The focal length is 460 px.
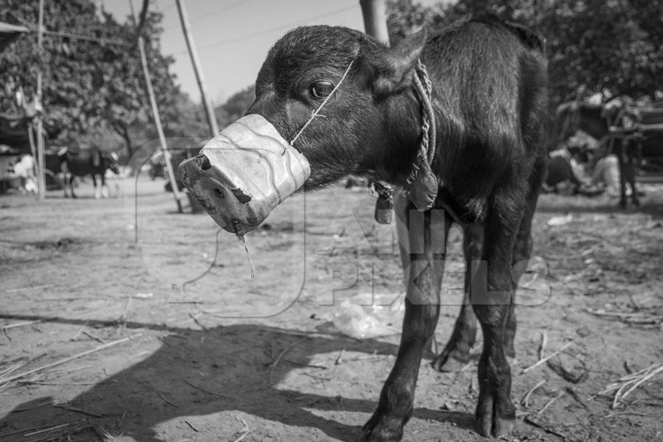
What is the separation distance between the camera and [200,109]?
213ft

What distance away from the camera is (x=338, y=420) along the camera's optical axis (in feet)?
7.77

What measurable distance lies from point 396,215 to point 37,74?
56.9ft

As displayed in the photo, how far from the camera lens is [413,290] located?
2361mm

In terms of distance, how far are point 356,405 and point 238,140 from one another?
1671 millimetres

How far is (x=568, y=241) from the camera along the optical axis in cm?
650

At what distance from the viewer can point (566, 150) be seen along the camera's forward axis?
43.6 feet

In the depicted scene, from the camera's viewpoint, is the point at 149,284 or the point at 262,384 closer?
the point at 262,384

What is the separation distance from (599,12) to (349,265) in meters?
15.0

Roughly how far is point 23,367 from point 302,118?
2316 millimetres

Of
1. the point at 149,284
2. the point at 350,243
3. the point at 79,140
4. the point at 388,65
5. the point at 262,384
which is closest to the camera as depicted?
the point at 388,65

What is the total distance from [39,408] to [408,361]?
1.84 m

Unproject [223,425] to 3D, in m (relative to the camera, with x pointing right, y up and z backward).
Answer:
(-0.53, -1.00, -2.26)

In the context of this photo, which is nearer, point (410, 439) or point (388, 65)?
point (388, 65)

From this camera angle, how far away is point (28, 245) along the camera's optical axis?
6.32m

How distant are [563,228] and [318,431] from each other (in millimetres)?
6549

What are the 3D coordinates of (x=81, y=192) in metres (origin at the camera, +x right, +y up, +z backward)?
(-10.40, 1.19, -19.33)

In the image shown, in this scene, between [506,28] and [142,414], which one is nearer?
[142,414]

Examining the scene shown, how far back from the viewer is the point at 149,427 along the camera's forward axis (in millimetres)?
2209

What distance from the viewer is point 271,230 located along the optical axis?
294 inches

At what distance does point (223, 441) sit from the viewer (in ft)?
7.01

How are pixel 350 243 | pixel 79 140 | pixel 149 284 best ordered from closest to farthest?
pixel 149 284 → pixel 350 243 → pixel 79 140

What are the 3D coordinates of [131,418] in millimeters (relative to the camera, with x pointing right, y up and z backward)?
(-979, -968, -2275)
